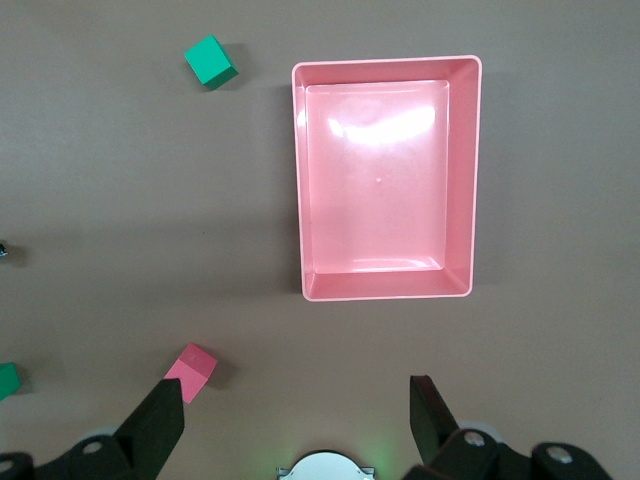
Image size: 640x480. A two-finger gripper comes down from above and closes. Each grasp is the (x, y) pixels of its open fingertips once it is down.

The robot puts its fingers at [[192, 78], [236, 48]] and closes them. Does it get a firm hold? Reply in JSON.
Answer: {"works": true}

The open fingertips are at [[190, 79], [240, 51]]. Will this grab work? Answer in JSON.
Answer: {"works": true}

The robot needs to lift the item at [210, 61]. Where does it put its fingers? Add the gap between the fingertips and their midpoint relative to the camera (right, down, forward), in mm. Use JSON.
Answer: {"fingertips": [[194, 77], [235, 51]], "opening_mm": 71, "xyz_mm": [-158, -259, 563]}

